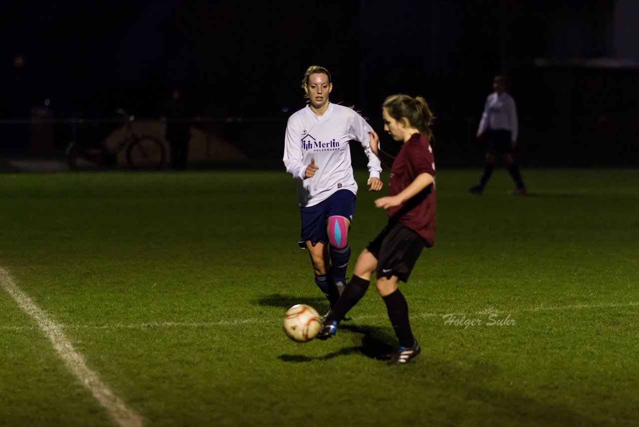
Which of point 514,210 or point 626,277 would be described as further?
point 514,210

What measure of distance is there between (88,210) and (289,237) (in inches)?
301

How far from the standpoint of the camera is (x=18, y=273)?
19.7m

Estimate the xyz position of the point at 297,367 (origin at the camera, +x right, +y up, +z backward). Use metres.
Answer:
(-0.14, -0.95, -12.27)

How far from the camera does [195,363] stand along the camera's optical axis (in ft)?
40.9

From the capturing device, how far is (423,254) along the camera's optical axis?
878 inches

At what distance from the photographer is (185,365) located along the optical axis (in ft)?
40.4

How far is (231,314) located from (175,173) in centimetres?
3448

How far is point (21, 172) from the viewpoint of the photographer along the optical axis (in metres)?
49.9

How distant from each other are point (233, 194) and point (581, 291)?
70.9ft

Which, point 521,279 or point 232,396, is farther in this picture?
point 521,279

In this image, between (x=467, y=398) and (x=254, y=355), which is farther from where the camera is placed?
(x=254, y=355)

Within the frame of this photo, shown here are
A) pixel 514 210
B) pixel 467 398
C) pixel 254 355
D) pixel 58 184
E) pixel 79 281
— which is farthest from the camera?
pixel 58 184

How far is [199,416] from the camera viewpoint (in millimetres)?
10180

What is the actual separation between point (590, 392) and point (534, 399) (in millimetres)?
429

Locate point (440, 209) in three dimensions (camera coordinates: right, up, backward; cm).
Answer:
(202, 7, -3297)

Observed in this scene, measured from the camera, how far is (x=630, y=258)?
859 inches

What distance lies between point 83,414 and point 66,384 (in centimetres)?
120

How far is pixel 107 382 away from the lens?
37.8 ft

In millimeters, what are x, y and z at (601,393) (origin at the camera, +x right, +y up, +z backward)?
(1585, -1008, -11117)

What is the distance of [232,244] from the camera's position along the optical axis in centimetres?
2431

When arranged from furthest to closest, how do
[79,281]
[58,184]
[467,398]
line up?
[58,184] → [79,281] → [467,398]

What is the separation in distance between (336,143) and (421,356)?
2.43m
